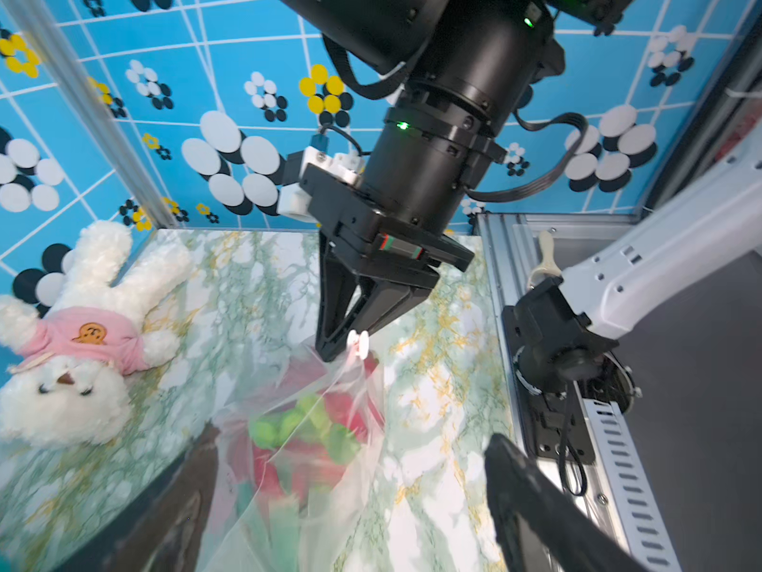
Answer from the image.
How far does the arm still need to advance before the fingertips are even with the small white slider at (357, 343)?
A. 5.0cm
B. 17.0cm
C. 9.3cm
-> C
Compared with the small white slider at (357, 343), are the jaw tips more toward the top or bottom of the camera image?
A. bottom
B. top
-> A
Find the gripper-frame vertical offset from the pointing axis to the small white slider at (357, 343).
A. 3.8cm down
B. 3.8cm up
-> A
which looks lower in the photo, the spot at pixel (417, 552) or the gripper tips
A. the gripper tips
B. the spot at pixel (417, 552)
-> B
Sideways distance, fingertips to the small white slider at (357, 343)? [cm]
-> 0.8cm to the right
